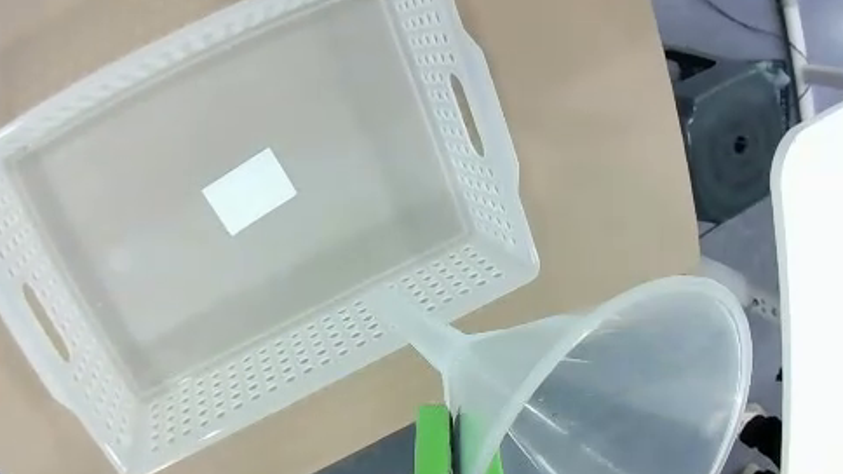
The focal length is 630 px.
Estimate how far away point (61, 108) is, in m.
0.280
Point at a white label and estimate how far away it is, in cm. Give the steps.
Pixel: (251, 192)
Endpoints: (216, 213), (282, 170)
Apparent size = √((282 - 216)² + (213 - 170)²) = 79 px
Physical size ≈ 5.1 cm
Depth = focal length · physical size / apparent size = 630 · 5.1 / 79 = 40.7 cm
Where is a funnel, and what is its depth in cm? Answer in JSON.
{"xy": [626, 398], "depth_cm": 17.9}
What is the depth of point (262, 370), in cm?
39.5
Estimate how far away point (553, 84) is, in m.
0.439
